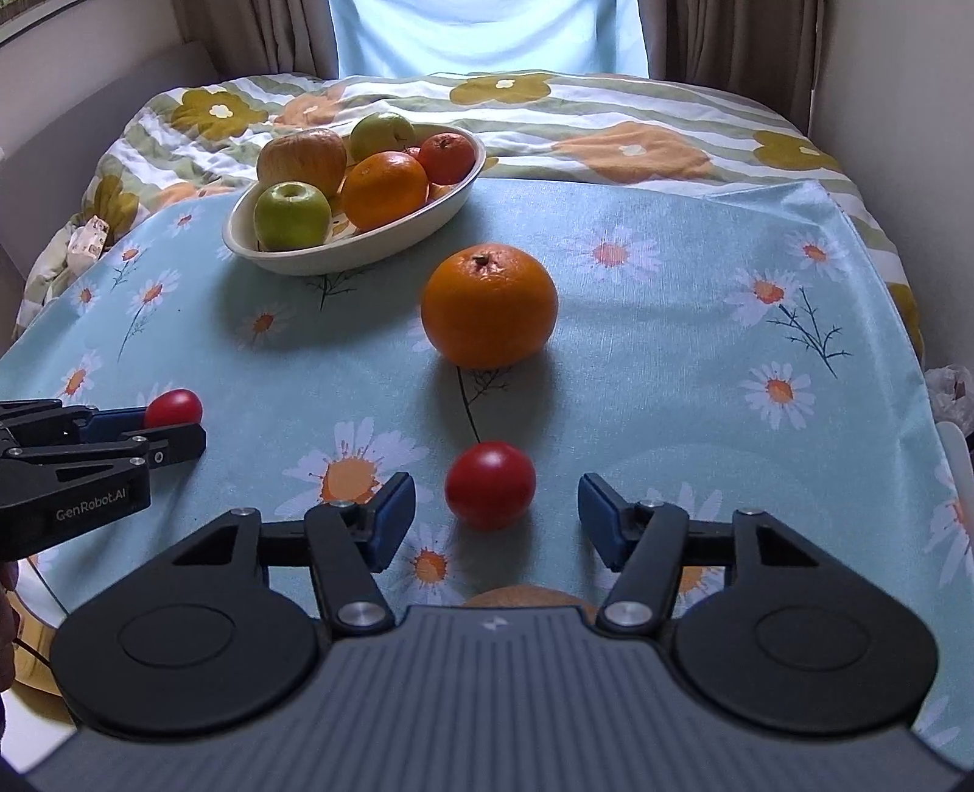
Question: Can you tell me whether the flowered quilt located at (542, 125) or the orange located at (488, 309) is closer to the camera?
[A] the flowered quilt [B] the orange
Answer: [B]

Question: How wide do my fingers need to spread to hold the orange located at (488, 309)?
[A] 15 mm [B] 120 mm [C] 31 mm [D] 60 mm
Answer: [D]

